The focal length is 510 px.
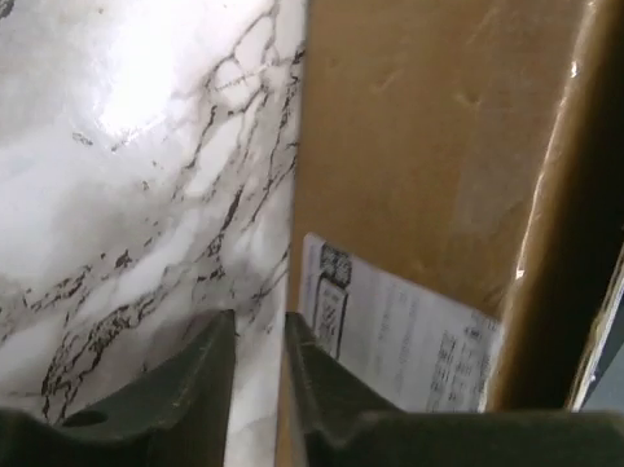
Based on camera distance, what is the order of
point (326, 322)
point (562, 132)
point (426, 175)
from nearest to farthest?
point (562, 132) → point (426, 175) → point (326, 322)

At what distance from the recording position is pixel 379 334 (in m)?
0.138

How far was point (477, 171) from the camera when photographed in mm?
110

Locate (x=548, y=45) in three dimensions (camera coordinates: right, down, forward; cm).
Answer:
(4.3, -3.4, 9.7)

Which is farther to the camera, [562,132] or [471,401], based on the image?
[471,401]

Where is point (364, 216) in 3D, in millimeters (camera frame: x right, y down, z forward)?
(14, -4, 136)

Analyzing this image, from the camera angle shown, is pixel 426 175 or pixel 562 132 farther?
pixel 426 175

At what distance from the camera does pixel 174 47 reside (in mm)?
114

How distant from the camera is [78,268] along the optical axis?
114 mm

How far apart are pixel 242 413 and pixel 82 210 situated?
9.3cm

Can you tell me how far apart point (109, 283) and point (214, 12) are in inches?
2.72

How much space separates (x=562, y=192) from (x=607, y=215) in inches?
0.90

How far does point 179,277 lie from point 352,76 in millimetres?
69

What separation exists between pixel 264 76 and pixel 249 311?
0.069 m

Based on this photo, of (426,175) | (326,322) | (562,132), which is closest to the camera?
(562,132)

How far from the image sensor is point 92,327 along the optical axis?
0.398 feet

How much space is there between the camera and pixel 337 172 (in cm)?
14.0

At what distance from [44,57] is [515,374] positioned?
126 mm

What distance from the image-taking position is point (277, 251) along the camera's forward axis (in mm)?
156

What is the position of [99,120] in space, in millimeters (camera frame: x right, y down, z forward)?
(-46, -24, 107)

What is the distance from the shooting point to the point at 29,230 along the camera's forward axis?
0.342 ft

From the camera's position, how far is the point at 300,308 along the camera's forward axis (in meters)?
0.161

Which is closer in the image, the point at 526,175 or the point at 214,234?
the point at 526,175
